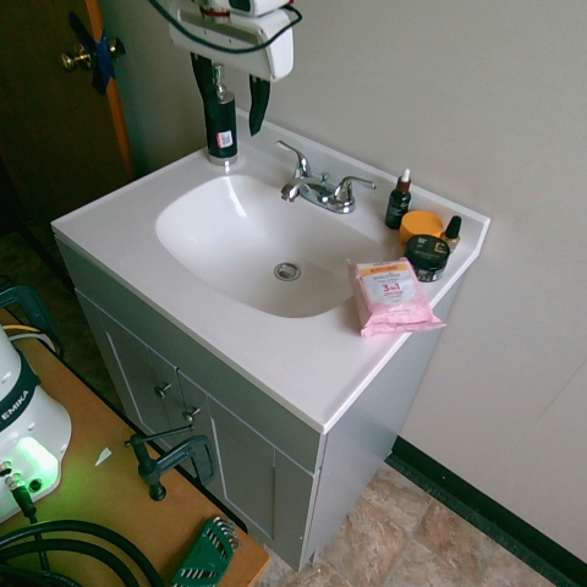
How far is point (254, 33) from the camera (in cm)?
58.6
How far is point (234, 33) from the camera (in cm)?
60.6
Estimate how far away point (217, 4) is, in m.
0.567
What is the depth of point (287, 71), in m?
0.610
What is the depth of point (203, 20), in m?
0.626
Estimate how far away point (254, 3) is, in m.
0.542
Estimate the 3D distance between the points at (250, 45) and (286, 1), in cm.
6.6
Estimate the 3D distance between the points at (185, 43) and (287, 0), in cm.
17.4
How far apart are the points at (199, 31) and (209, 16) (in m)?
0.047
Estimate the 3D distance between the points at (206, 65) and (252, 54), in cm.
11.0
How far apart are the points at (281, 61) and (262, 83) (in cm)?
5.1
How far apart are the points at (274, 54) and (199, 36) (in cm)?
13.2
